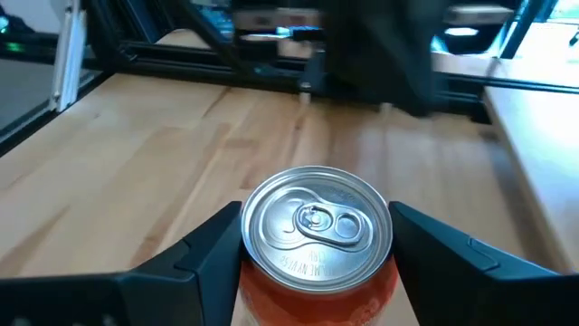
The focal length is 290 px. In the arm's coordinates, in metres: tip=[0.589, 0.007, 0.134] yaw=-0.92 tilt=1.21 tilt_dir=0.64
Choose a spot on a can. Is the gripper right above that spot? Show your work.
Can: at (318, 280)
Spot straight below the gripper: (322, 213)
Gap right in the picture: about -0.004 m
Gap up in the picture: about -0.028 m
Picture right, in the arm's axes = (cos(yaw), sin(yaw)) = (cos(-0.92), sin(-0.92)) = (0.606, -0.796)
Picture up, in the arm's axes = (-sin(yaw), cos(yaw)) = (0.796, 0.606)
Move = gap right * picture right + gap up * picture up = -0.004 * (0.606, -0.796) + (-0.028) * (0.796, 0.606) = (-0.025, -0.014) m
New position = tip + move = (0.589, 0.007) + (-0.025, -0.014) = (0.564, -0.007) m
Distance to move = sqrt((-0.025)^2 + (-0.014)^2) = 0.029 m
Lined up (within 0.02 m)? 0.029 >= 0.02, so no
